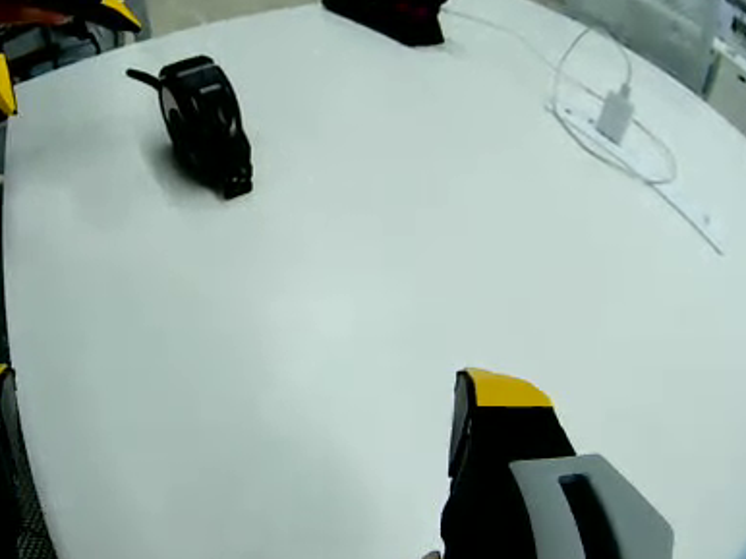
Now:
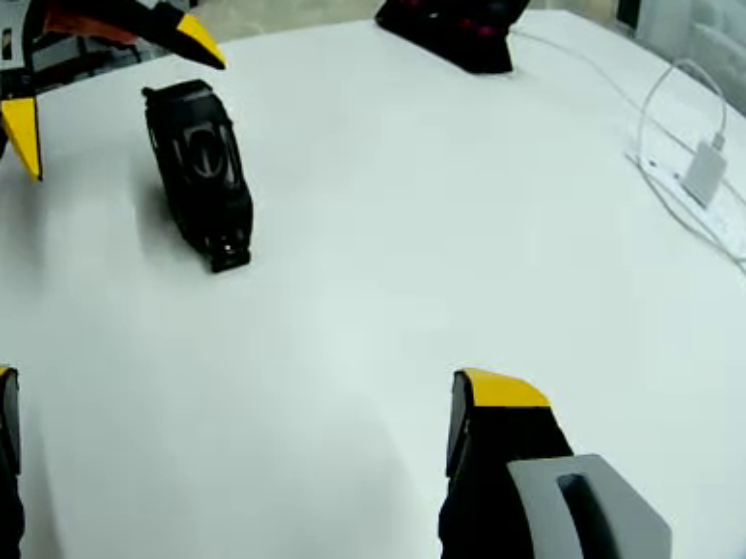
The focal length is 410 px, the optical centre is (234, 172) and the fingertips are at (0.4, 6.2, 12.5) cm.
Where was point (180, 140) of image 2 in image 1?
[198, 97]
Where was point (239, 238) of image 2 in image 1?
[243, 172]
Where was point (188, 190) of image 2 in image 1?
[202, 138]
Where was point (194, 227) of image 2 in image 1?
[207, 166]
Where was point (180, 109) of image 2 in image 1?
[193, 76]
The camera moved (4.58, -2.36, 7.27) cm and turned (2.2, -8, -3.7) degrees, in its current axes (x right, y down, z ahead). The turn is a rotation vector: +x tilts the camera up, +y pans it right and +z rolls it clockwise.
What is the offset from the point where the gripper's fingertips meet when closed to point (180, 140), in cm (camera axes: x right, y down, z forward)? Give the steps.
Match in image 1: (198, 97)
Lens distortion: small
Corrected for the turn = (198, 97) rotated by (-2.2, 8, 3.7) degrees = (260, 113)
Parallax in x = 260 - 180 = 80 px
Pixels from centre = 260 - 234 = 26 px
Depth = (focal length × move right - pixels from centre × move ahead) / parallax = (410 × 4.58 - 26 × 7.27) / 80 = (1877.8 - 189.02) / 80 = 1688.78 / 80 = 21.1 cm
Right of the camera = (x - centre x) × depth / focal length = (180 - 234) × 21.1 / 410 = -2.8 cm
Down from the camera = (y - centre y) × depth / focal length = (140 - 172) × 21.1 / 410 = -1.6 cm
Offset = (right, down, depth) - fingertips = (-2.8, -1.6, 21.1) - (0.4, 6.2, 12.5) = (-3.2, -7.8, 8.6) cm
Between the fingers? no
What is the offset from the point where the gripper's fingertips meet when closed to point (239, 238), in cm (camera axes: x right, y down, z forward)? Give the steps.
Match in image 1: (243, 172)
Lens distortion: small
Corrected for the turn = (243, 172) rotated by (-2.2, 8, 3.7) degrees = (300, 190)
Parallax in x = 300 - 239 = 61 px
Pixels from centre = 300 - 234 = 66 px
Depth = (focal length × move right - pixels from centre × move ahead) / parallax = (410 × 4.58 - 66 × 7.27) / 61 = (1877.8 - 479.82) / 61 = 1397.98 / 61 = 22.9 cm
Right of the camera = (x - centre x) × depth / focal length = (239 - 234) × 22.9 / 410 = 0.3 cm
Down from the camera = (y - centre y) × depth / focal length = (238 - 172) × 22.9 / 410 = 3.7 cm
Offset = (right, down, depth) - fingertips = (0.3, 3.7, 22.9) - (0.4, 6.2, 12.5) = (-0.1, -2.5, 10.4) cm
Between the fingers? no
